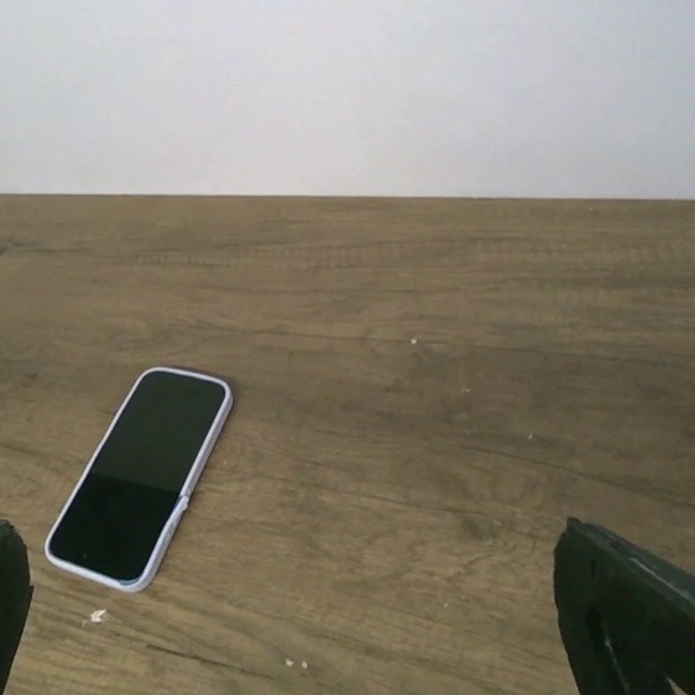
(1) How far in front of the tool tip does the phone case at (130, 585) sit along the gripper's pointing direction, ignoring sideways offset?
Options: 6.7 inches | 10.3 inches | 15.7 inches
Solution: 6.7 inches
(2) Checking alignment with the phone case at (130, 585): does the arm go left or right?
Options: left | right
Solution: left
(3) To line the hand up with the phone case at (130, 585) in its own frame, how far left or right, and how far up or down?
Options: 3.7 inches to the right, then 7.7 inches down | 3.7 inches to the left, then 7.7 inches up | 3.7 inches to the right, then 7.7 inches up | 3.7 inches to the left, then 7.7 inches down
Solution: 3.7 inches to the left, then 7.7 inches down
